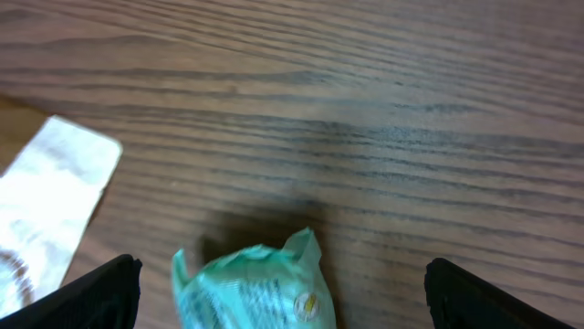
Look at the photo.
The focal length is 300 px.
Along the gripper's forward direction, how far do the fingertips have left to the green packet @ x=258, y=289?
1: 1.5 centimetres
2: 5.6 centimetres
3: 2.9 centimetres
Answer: 1
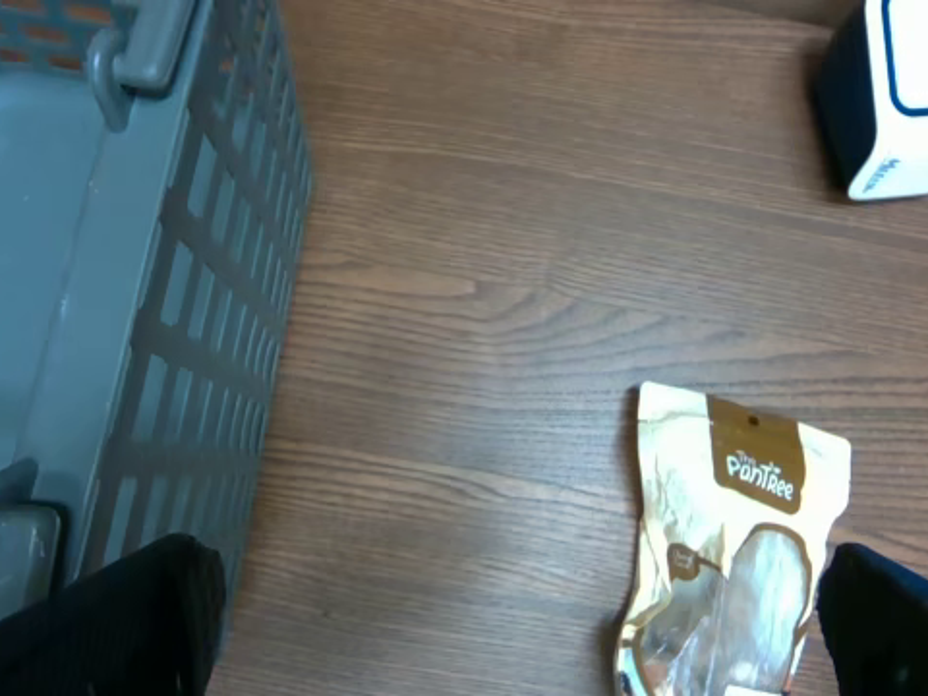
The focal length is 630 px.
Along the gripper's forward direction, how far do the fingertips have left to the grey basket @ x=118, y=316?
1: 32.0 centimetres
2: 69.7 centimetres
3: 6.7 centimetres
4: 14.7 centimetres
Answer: 3
